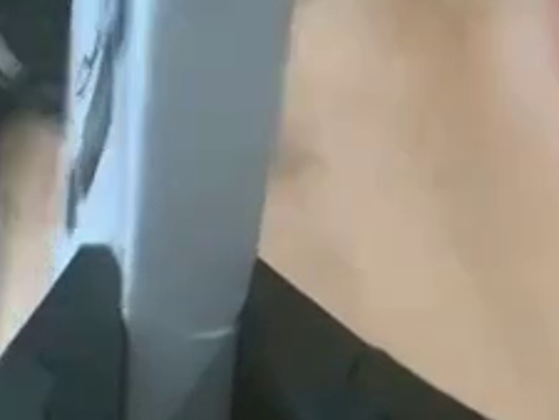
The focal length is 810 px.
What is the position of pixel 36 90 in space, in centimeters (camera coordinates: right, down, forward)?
(-19.8, -9.7, 64.0)

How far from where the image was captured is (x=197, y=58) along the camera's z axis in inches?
3.11

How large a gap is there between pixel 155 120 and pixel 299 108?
404mm

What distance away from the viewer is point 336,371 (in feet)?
0.251

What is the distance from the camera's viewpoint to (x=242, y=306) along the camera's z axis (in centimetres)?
8.9

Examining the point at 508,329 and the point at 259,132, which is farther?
the point at 508,329

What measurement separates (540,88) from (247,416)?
1.134 feet

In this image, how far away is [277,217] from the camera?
0.431m

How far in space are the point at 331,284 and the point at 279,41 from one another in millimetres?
311

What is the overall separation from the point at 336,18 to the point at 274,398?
1.510ft

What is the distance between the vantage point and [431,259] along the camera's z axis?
0.371 meters

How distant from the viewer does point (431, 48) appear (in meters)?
0.459

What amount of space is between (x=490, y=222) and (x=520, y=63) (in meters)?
0.095

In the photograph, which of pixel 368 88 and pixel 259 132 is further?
pixel 368 88

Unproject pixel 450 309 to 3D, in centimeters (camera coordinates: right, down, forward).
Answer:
(6.6, 3.9, 35.0)

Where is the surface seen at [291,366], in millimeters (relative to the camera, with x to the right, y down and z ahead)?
(1, 15, 79)

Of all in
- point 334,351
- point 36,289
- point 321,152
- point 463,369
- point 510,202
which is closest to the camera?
point 334,351

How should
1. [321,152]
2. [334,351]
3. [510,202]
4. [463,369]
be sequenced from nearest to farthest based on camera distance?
[334,351] → [463,369] → [510,202] → [321,152]

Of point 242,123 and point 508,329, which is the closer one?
point 242,123

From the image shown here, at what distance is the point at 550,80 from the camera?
1.323 feet

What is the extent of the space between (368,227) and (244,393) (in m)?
0.312

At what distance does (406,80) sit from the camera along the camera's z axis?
450mm

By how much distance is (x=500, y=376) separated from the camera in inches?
12.71
